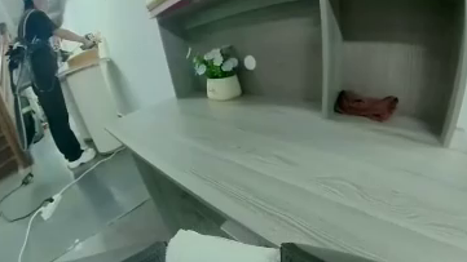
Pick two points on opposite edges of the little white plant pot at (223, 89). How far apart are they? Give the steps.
Real size ~ 10.9 cm
Edges: (208, 91), (240, 86)
Size in the image = sqrt((240 - 208)**2 + (91 - 86)**2) = 32 px
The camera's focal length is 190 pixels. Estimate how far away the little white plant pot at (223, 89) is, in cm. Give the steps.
Distance from the camera = focal length * real size / size in the image = 190 * 10.9 / 32 = 64.7 cm
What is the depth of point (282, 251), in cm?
9.1
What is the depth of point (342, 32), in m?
0.372
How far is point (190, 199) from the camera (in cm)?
84.6
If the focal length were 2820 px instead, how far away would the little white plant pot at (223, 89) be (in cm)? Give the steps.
Distance from the camera = focal length * real size / size in the image = 2820 * 10.9 / 32 = 960.6 cm
